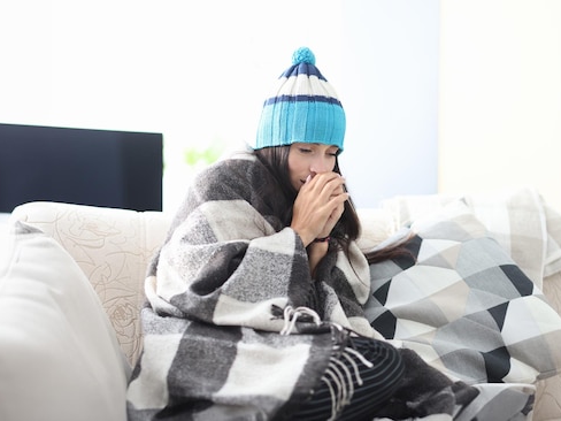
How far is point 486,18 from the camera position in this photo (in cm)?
354

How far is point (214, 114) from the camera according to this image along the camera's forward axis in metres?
3.97

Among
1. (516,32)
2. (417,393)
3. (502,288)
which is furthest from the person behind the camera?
(516,32)

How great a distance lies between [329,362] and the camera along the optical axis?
114 centimetres

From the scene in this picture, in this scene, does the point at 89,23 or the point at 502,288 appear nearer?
the point at 502,288

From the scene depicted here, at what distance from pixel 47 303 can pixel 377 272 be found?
37.4 inches

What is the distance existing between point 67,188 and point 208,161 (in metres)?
1.58

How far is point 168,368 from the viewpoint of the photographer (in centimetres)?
119

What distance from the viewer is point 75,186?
2.48m

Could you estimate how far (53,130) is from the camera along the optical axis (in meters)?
2.46

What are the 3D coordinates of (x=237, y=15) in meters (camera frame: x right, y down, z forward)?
(-0.23, -1.05, 3.95)

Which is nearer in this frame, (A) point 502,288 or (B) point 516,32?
(A) point 502,288

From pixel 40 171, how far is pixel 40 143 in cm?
10

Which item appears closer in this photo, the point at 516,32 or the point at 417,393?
the point at 417,393

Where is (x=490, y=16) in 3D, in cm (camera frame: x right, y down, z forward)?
(102, -94, 353)

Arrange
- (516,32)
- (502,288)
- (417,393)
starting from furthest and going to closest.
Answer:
(516,32), (502,288), (417,393)

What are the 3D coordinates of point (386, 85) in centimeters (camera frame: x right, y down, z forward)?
(56, -65, 383)

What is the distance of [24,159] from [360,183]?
1.88 metres

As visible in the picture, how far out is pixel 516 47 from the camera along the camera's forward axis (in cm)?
337

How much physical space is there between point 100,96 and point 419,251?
2.38 m

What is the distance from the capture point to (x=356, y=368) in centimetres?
116

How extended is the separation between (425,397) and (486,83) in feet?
8.25

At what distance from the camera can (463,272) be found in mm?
1751
